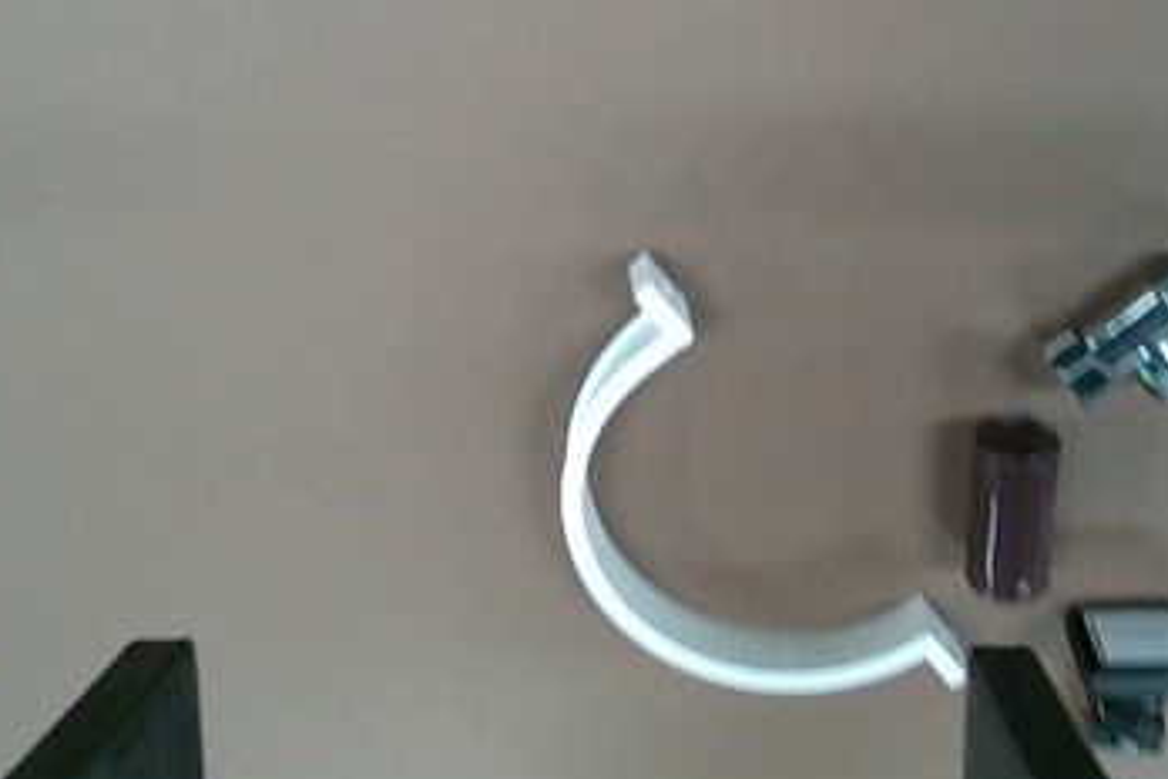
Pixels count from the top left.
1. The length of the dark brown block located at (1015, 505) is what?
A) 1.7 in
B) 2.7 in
B)
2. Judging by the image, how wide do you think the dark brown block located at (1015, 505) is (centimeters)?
2.9 cm
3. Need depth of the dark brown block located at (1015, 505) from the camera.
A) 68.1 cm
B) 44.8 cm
B)
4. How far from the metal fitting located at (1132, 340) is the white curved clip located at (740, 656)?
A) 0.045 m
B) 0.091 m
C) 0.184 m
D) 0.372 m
C)
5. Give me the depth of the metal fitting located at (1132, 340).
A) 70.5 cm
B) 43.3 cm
B)
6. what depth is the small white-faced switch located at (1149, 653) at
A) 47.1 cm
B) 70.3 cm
A)
